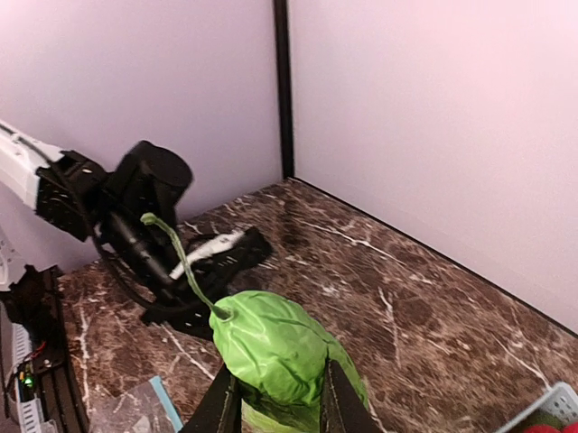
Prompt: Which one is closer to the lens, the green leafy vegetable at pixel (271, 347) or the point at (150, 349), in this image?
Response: Should be the green leafy vegetable at pixel (271, 347).

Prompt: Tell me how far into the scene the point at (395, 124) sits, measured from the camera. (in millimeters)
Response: It's roughly 615 mm from the lens.

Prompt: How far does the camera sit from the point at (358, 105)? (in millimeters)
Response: 674 mm or so.

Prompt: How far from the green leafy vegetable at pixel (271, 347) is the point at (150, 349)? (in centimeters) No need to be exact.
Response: Estimated: 45 cm.

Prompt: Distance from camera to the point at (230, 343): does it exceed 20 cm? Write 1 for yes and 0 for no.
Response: 0

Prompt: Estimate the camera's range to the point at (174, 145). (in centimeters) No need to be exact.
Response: 72 cm.

